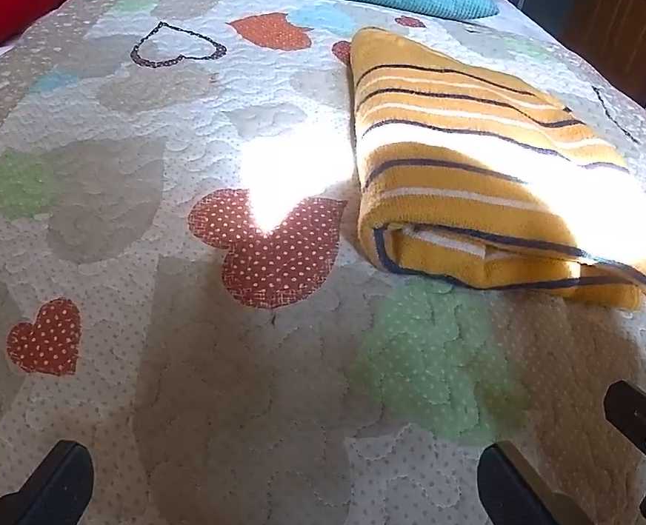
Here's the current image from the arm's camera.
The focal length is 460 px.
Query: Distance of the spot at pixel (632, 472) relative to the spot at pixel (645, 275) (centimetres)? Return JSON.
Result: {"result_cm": 12.0}
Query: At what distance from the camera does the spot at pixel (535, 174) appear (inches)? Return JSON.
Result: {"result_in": 9.7}
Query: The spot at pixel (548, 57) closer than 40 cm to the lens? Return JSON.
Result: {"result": false}
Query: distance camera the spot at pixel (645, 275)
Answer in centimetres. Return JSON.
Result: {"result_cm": 23.3}
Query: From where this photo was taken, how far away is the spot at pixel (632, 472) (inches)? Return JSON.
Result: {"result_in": 7.1}
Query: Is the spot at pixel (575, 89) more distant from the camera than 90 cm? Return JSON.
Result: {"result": false}
